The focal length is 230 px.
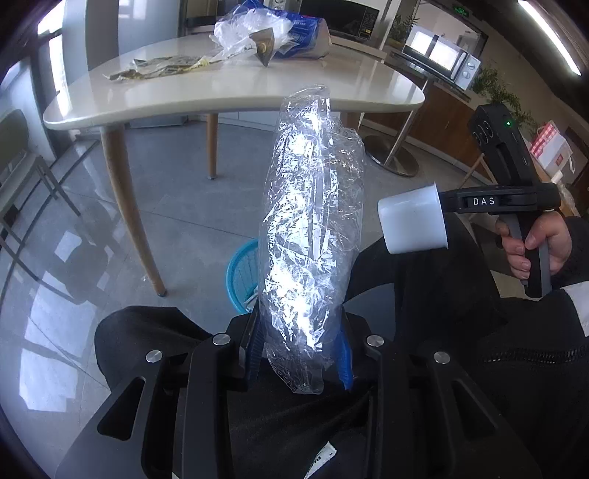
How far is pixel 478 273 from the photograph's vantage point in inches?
10.87

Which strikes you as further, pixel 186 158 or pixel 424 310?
pixel 186 158

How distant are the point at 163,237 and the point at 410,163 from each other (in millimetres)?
1699

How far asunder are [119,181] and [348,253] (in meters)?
0.446

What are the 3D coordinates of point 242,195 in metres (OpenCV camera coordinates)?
(-0.266, -0.230, 1.045)

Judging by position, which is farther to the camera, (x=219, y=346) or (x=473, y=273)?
(x=473, y=273)

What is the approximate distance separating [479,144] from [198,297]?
863 millimetres

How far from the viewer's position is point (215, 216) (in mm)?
951

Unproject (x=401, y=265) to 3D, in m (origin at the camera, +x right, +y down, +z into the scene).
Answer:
(0.194, 0.042, 0.392)

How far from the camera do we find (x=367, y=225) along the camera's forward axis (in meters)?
1.088

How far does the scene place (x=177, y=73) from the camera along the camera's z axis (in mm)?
150

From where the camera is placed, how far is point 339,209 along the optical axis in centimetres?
10.1

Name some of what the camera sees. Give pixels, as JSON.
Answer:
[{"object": "blue snack packet", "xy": [298, 37]}, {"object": "crumpled clear plastic bag", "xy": [309, 235]}]

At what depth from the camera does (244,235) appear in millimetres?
924

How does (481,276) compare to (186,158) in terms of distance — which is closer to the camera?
(481,276)

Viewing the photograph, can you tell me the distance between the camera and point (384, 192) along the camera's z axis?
49.88 inches

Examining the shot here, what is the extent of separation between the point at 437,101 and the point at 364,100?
6.451ft

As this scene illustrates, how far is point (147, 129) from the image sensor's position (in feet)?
4.142
